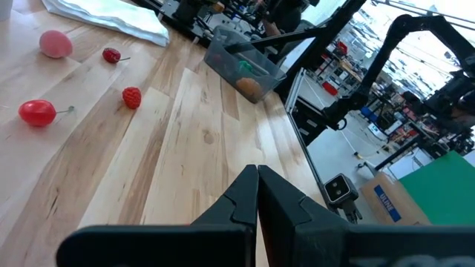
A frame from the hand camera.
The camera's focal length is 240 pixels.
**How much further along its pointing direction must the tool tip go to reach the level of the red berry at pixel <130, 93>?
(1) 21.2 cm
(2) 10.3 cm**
1

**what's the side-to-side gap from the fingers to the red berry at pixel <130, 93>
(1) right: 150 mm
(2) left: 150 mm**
2

